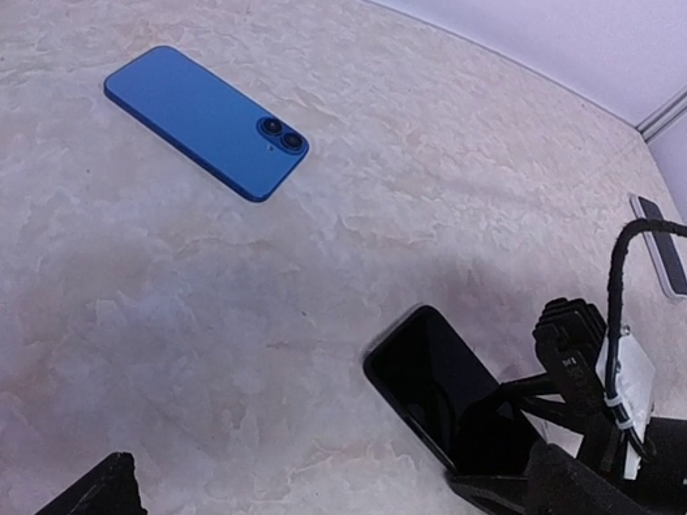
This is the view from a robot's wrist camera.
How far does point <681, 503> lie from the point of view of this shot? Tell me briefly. Its depth is about 0.165 metres.
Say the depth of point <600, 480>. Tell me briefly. Its depth is about 0.073 metres.
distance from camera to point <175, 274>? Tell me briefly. About 0.245 metres from the camera.
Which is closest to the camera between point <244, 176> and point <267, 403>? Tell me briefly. Point <267, 403>, I think.
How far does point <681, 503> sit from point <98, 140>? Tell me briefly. Roughly 0.395 metres.
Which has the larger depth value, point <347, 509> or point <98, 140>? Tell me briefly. My answer is point <98, 140>.
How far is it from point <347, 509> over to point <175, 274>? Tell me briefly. Roughly 0.161 metres.
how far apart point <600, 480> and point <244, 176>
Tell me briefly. It's about 0.261 metres.
